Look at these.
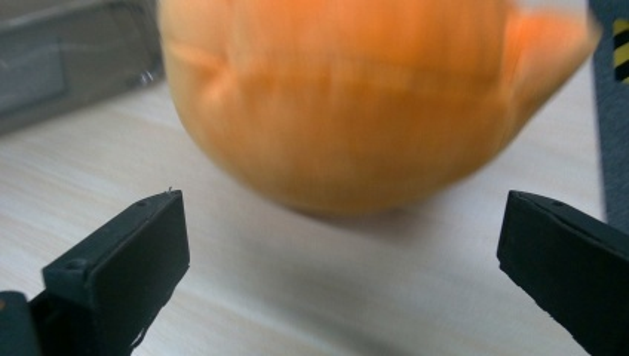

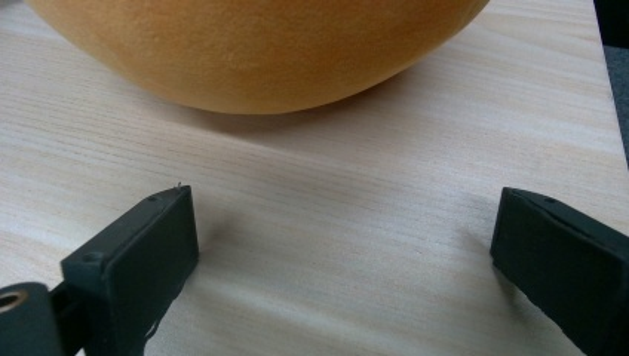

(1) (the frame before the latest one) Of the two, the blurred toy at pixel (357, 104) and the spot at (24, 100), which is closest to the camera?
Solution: The blurred toy at pixel (357, 104)
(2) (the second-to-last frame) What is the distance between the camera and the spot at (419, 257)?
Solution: 152mm
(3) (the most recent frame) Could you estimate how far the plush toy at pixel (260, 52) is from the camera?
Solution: 72mm
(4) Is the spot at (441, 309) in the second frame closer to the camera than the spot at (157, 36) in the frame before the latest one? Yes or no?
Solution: Yes
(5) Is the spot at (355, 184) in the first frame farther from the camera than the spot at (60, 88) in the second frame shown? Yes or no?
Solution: No
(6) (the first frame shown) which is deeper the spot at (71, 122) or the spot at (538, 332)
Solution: The spot at (71, 122)
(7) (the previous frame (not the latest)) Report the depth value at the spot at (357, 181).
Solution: 104mm
